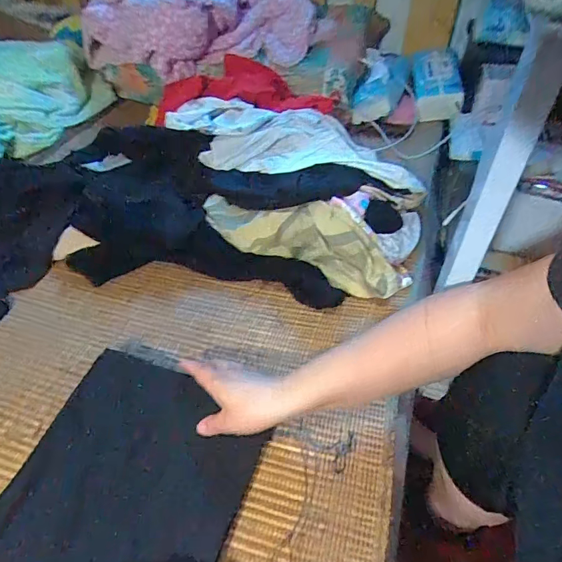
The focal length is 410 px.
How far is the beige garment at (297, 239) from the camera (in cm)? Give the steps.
Edge pixels: (207, 200), (411, 283)
Actual span ≈ 31.1 cm
Span in pixels = √((411 − 207)² + (283 − 200)²) = 220 px
Depth = focal length × actual span ÷ span in pixels = 410 × 31.1 ÷ 220 = 58.0 cm
